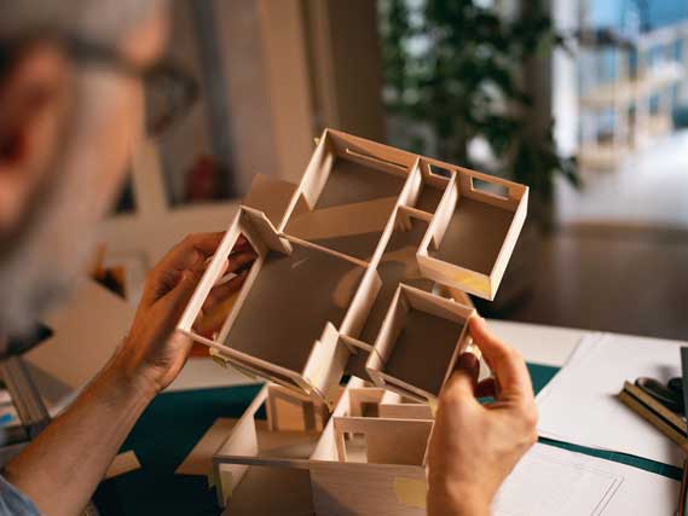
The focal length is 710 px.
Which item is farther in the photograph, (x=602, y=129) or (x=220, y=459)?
(x=602, y=129)

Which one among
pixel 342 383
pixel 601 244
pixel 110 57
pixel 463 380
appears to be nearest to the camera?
pixel 110 57

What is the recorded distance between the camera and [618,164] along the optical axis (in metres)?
4.60

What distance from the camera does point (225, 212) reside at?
9.34 feet

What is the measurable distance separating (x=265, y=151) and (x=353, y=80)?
458 mm

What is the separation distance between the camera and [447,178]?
37.8 inches

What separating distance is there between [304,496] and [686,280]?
2.93m

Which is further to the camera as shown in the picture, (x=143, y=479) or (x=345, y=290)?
(x=143, y=479)

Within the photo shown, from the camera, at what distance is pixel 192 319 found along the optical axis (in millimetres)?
867

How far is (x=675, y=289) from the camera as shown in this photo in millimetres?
3292

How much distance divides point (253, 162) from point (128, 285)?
3.64 ft

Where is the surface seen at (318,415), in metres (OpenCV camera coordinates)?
(-0.04, 0.25, 1.13)

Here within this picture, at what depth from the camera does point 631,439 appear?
1066 mm

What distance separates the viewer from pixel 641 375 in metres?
1.23

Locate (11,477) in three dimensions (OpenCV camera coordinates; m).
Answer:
(-0.43, 0.29, 0.93)

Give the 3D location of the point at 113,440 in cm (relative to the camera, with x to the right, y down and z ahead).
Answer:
(-32, 25, 98)

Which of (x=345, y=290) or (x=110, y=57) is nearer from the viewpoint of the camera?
(x=110, y=57)

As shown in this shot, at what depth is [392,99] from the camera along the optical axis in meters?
3.86

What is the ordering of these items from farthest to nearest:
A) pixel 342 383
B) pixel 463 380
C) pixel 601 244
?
pixel 601 244 → pixel 342 383 → pixel 463 380

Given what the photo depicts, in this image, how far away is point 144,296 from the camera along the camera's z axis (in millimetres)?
1098

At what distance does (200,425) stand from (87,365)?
0.31 metres

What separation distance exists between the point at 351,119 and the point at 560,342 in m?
1.68

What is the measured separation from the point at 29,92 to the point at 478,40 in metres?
2.64
